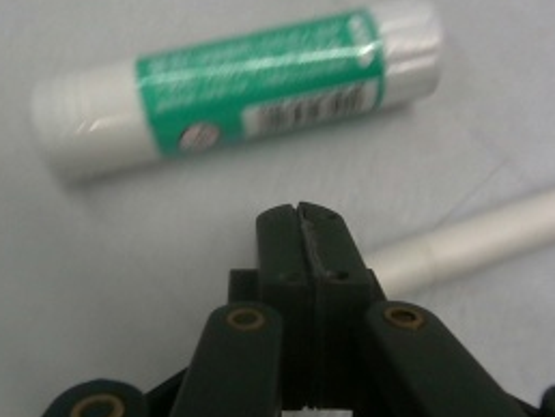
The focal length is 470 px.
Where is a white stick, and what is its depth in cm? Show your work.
Location: (439, 254)
Opposite edges: (536, 197), (552, 241)
Size in the image = sqrt((552 - 536)**2 + (241 - 197)**2) = 47 px
Actual size ~ 1.3 cm
Distance = focal length * actual size / size in the image = 470 * 1.3 / 47 = 13.0 cm
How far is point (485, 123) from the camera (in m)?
0.129
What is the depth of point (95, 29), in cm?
13.7
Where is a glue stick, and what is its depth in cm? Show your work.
Location: (188, 99)
Opposite edges: (39, 132), (440, 43)
Size in the image = sqrt((440 - 39)**2 + (132 - 43)**2) = 411 px
Actual size ~ 9.6 cm
Distance = focal length * actual size / size in the image = 470 * 9.6 / 411 = 11.0 cm
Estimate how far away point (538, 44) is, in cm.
13.3
